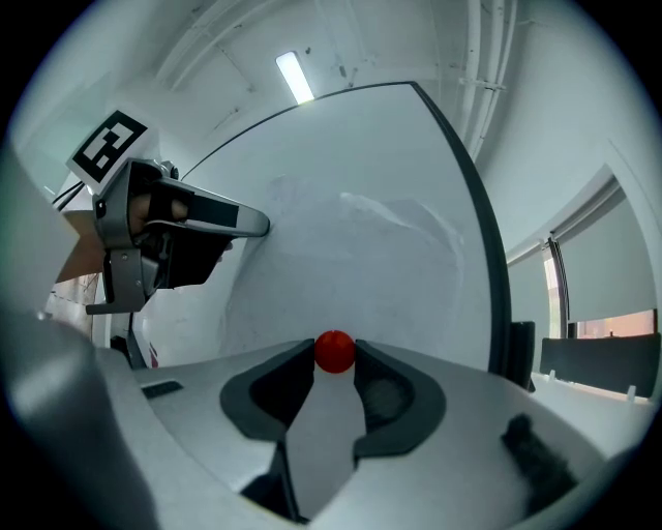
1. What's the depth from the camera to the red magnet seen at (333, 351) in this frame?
~9 cm
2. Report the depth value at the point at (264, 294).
~17 cm
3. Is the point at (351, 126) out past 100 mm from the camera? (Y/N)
Y
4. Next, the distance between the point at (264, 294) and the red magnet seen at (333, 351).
~11 cm
